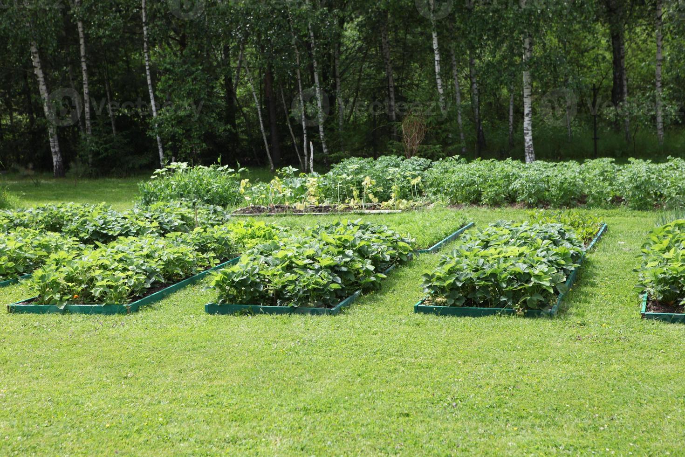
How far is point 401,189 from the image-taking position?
11508 millimetres

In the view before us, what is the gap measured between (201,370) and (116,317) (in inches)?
65.1

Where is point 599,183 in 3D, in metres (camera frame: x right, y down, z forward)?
(4.37, -0.76, 10.11)

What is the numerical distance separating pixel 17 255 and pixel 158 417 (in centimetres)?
445

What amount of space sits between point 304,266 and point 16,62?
21.6 metres

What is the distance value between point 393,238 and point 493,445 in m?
3.97

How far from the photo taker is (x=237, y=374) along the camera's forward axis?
3979 mm

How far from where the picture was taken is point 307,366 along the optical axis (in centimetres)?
406

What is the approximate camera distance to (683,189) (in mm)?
9172

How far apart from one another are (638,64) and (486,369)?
24071 mm

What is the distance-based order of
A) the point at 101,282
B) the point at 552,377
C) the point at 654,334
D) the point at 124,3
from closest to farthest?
the point at 552,377 → the point at 654,334 → the point at 101,282 → the point at 124,3

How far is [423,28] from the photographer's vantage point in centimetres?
2066

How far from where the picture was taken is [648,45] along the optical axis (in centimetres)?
2372

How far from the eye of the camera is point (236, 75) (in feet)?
73.7

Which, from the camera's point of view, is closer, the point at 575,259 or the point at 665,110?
the point at 575,259

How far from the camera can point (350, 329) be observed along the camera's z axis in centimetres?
477

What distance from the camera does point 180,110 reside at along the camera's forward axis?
19266 mm

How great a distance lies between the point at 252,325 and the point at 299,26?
1439 centimetres

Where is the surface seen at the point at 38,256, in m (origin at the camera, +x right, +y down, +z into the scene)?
(-3.61, 0.33, 7.06)

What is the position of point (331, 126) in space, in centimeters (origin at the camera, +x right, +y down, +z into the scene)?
(-37, -335, 1945)

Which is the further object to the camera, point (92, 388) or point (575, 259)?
point (575, 259)

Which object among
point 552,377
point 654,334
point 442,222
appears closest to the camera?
point 552,377

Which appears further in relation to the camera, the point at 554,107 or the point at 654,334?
the point at 554,107
